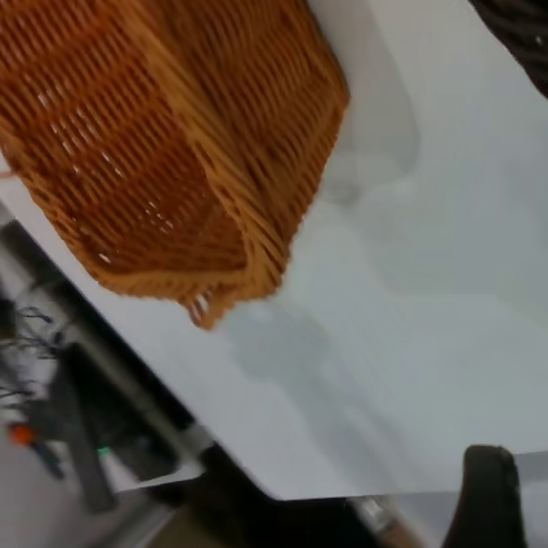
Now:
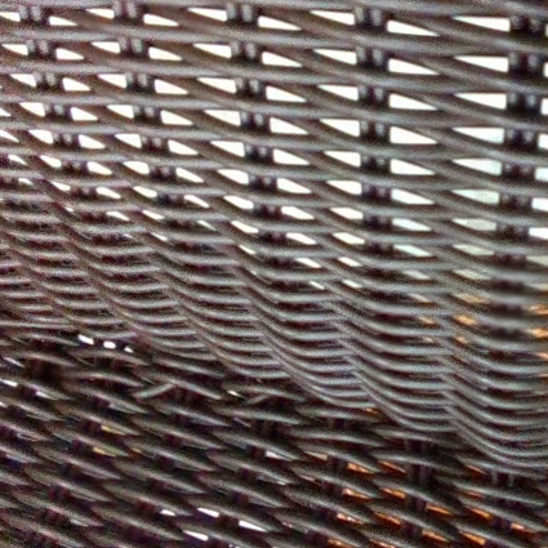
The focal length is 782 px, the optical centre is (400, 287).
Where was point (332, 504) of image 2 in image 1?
out of view
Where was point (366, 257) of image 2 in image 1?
out of view
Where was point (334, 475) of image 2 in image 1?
out of view
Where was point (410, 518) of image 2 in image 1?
out of view
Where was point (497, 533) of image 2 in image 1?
out of view
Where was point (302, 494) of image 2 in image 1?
out of view
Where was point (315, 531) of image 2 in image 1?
out of view
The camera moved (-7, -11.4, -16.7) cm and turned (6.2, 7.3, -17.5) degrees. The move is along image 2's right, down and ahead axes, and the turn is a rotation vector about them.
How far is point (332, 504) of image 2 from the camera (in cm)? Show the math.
In image 1: out of view, so can't triangulate
Depth ≈ 22.9 cm
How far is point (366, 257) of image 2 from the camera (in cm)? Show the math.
In image 1: out of view, so can't triangulate
Depth ≈ 19.3 cm
